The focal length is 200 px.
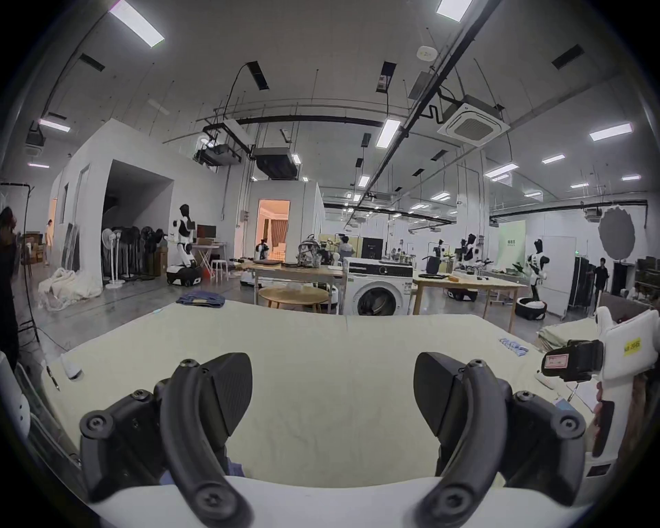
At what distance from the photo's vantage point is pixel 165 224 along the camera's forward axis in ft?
12.008

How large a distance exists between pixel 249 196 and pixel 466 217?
767.4cm

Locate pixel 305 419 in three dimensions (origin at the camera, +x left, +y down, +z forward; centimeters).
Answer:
(6.1, 37.4, 37.4)

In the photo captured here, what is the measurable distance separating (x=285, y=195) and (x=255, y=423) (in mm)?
6776

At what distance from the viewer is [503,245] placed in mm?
3993

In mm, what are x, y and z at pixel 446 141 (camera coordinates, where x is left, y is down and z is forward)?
(-4340, -4617, 5574)

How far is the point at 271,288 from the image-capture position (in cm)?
212.9

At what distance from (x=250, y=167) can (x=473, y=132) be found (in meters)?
6.512

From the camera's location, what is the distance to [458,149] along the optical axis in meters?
5.753

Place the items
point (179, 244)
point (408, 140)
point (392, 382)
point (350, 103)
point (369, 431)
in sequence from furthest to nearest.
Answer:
1. point (408, 140)
2. point (350, 103)
3. point (179, 244)
4. point (392, 382)
5. point (369, 431)

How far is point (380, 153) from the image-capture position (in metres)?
7.575

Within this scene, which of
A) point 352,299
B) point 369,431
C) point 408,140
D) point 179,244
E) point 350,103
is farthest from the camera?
point 408,140

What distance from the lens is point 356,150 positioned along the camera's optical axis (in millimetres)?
7612

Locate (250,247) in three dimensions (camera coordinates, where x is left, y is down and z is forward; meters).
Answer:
(2.763, -0.601, 6.428)

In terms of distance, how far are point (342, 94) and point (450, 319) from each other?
5.992 metres

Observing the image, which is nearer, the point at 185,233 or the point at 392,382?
the point at 392,382

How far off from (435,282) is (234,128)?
4692 mm

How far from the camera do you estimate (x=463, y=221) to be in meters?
5.864

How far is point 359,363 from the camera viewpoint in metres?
0.648

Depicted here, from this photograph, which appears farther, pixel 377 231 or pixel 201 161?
pixel 377 231

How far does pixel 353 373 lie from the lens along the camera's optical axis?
0.587 meters

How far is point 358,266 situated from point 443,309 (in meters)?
2.764

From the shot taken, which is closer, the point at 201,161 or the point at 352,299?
the point at 352,299
